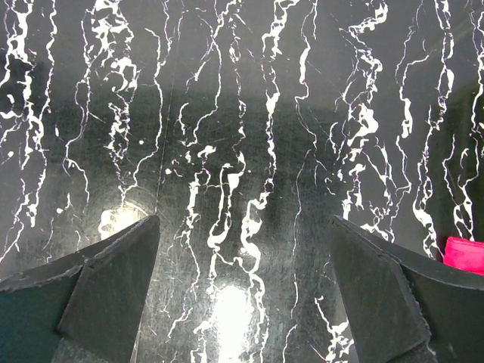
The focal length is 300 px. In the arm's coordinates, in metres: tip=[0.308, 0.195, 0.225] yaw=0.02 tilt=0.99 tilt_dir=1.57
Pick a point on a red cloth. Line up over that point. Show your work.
Red cloth: pixel (464, 253)
Going straight down, the gripper lands at: (239, 221)
Offset right in the picture ~ 0.270 m
Offset up in the picture ~ -0.043 m
Picture right, in the arm's axes = (cos(yaw), sin(yaw)) = (cos(0.02), sin(0.02)) = (1.000, 0.020)
Picture up, in the arm's axes = (-sin(yaw), cos(yaw)) = (-0.020, 1.000)
Move = offset right * picture right + offset up * picture up = 0.270 * (1.000, 0.020) + (-0.043) * (-0.020, 1.000) = (0.271, -0.038) m
New position = tip + move = (0.308, 0.195) + (0.271, -0.038) = (0.579, 0.157) m
Length of the move = sqrt(0.271**2 + (-0.038)**2) = 0.274 m
Lined up before the move (within 0.02 m)? 0.274 >= 0.02, so no
